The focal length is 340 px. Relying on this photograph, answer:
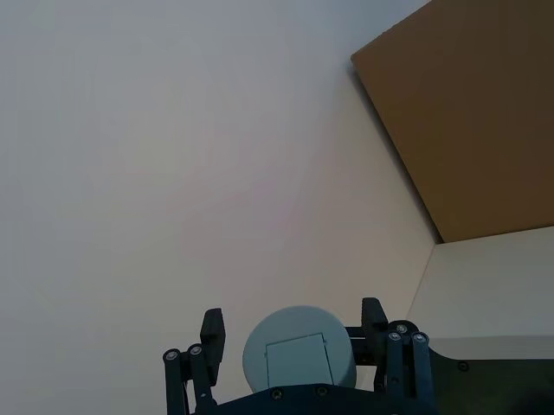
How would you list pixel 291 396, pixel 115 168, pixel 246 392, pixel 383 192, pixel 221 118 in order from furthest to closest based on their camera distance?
pixel 383 192 → pixel 221 118 → pixel 246 392 → pixel 115 168 → pixel 291 396

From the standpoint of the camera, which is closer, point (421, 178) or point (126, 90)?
point (126, 90)

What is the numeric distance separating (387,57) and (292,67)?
0.230 meters

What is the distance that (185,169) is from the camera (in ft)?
1.440

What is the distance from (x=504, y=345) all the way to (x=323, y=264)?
273 millimetres

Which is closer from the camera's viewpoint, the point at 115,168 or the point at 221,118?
the point at 115,168

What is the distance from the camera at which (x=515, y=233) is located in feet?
2.611

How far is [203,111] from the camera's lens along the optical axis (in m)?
0.471

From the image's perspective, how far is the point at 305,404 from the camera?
0.397ft

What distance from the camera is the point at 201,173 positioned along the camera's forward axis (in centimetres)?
45.5

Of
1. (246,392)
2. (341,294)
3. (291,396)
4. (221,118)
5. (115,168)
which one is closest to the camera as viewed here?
(291,396)

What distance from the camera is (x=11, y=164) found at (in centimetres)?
31.1

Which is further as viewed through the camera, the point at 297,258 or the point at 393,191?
the point at 393,191

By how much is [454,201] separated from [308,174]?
0.430 metres

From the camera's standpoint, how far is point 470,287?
715 millimetres

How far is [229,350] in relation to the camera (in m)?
0.425

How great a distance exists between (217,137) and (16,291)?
0.290 meters

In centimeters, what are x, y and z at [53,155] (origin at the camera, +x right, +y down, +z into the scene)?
(-22.4, -4.7, 33.6)

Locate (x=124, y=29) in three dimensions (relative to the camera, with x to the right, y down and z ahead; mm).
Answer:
(-184, -206, 402)

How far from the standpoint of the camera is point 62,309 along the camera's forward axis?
31.9 centimetres

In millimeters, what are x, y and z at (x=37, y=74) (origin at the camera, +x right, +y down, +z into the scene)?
(-239, -127, 335)

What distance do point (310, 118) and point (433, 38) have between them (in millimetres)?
290

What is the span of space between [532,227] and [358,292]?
18.21 inches
